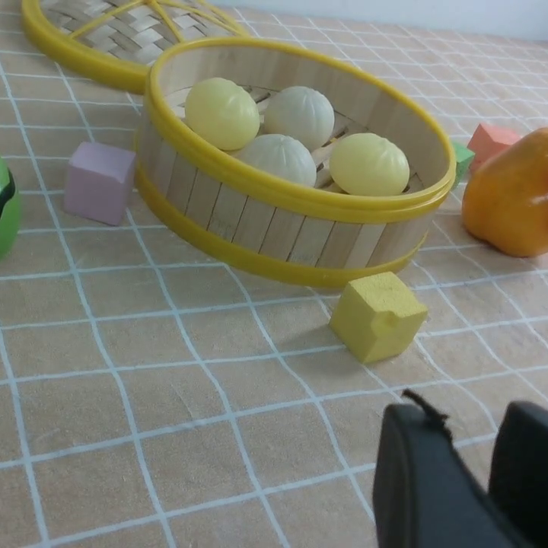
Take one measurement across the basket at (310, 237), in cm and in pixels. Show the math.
Actual size ≈ 19.6 cm
Edge pixels: (142, 115), (434, 213)
Size in the image = sqrt((434 - 142)^2 + (213 - 115)^2) = 308 px
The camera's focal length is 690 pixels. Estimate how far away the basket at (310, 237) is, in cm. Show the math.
Distance = focal length * actual size / size in the image = 690 * 19.6 / 308 = 43.9 cm
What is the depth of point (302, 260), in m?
0.421
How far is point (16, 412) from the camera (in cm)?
31.1
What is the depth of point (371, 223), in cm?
40.9
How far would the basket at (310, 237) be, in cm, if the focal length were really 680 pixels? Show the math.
Distance = focal length * actual size / size in the image = 680 * 19.6 / 308 = 43.3 cm
